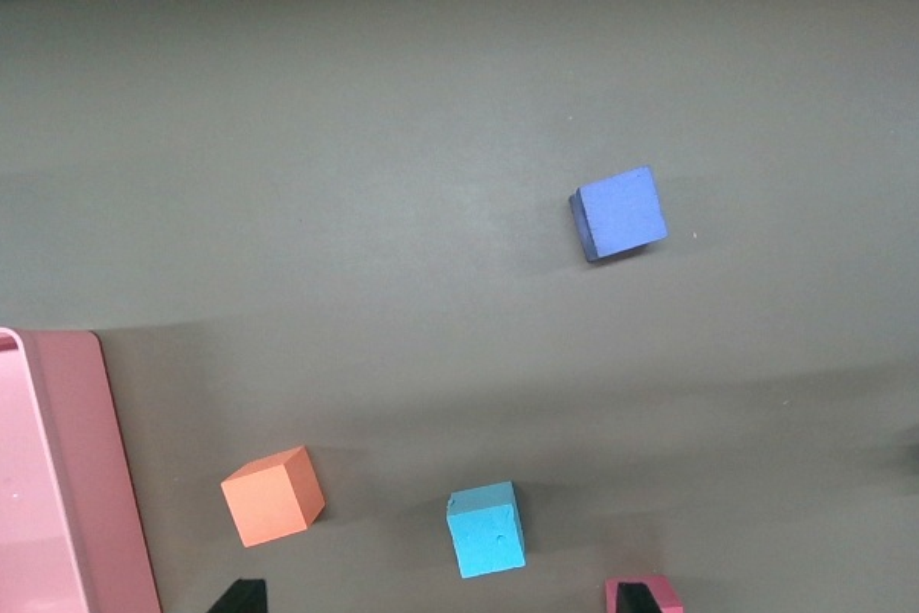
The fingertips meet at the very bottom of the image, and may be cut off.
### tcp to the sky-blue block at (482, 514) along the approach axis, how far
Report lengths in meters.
approximately 0.333 meters

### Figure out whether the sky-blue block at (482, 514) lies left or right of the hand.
right

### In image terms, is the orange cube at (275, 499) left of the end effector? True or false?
true

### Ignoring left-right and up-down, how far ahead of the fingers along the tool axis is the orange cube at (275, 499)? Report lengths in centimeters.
approximately 33.8 centimeters

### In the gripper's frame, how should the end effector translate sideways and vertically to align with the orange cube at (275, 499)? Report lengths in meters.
left 0.169 meters, down 0.077 meters

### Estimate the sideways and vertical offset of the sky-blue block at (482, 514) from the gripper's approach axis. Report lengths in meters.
right 0.010 meters, down 0.088 meters

